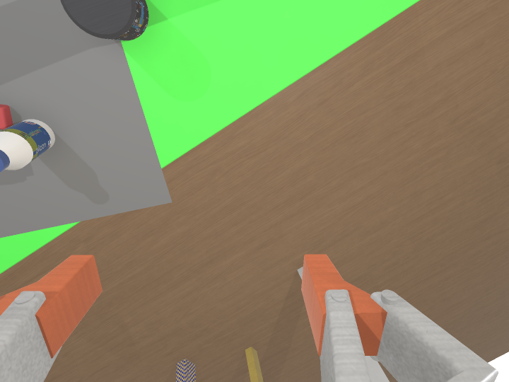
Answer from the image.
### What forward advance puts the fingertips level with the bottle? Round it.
27 centimeters

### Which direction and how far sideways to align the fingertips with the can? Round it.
13 centimeters left

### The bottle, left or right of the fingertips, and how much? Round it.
28 centimeters left

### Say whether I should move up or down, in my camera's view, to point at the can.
up

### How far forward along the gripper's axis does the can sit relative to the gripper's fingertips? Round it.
25 centimeters

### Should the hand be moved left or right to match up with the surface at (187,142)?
left

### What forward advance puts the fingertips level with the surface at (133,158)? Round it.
38 centimeters

